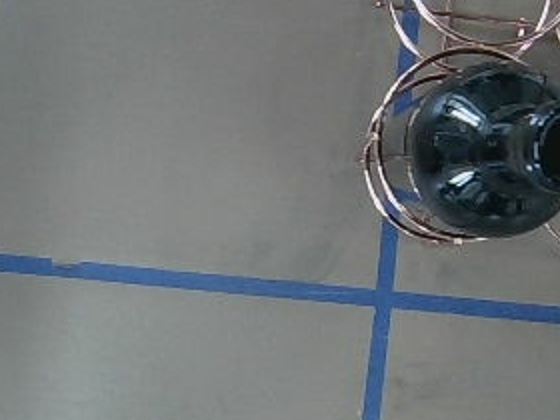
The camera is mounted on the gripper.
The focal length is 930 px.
[request] Measure how far pixel (81,73) and pixel (149,137) are from each other. (in meters)
[reply] 0.052
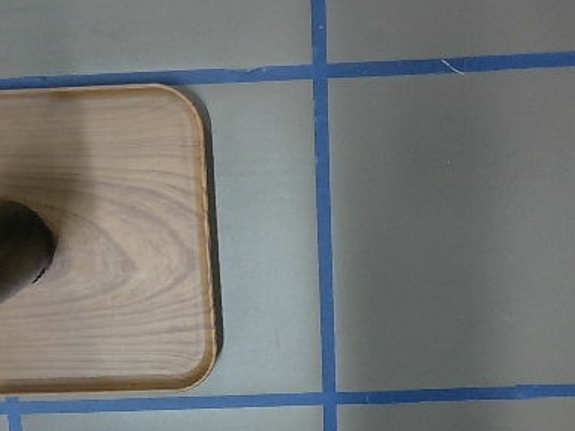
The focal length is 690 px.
[request] Measure how far pixel (408,424) and pixel (125,127) are from each other. (in meters)
[reply] 0.303
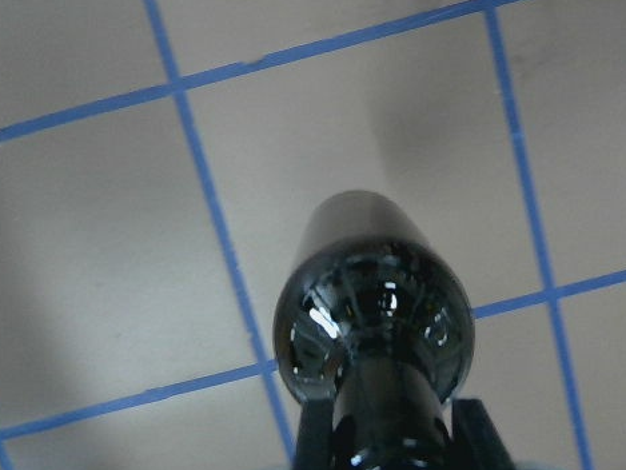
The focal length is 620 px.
[request] Measure how far pixel (264,144) and pixel (40,270) are from each other. (in meters)
[reply] 0.210
